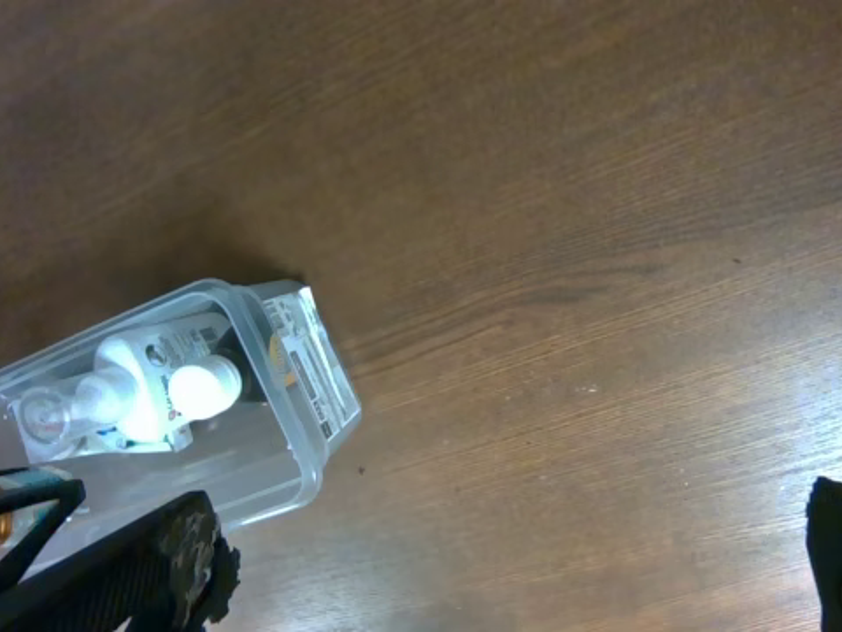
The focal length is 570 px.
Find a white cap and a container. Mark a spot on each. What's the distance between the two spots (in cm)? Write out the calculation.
White cap: at (204, 387), depth ≈ 28.6 cm
Container: at (255, 457), depth ≈ 42.7 cm
Gap across the image ≈ 7.8 cm
Depth gap = 42.7 - 28.6 = 14.1 cm
Distance = √(gap across the image² + depth gap²) = √(7.8² + 14.1²) = 16.1 cm
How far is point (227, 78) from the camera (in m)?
0.37
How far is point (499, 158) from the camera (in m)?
0.35
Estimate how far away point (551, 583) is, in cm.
40.6
